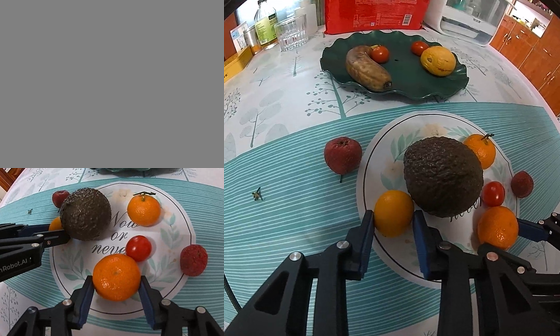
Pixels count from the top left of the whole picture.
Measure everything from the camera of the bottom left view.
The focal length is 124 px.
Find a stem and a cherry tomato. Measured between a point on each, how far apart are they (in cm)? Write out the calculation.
Stem: pixel (143, 198), depth: about 12.8 cm
Cherry tomato: pixel (138, 248), depth: about 12.2 cm
Difference across the image: about 5.7 cm
Depth difference = 12.8 - 12.2 = 0.6 cm
Straight-line distance = sqrt(difference across the image^2 + depth difference^2) = sqrt(5.7^2 + 0.6^2) = 5.7 cm
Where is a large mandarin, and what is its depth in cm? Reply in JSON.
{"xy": [116, 277], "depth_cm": 10.1}
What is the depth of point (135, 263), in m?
0.113
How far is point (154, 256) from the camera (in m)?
0.137
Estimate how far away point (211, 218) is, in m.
0.137
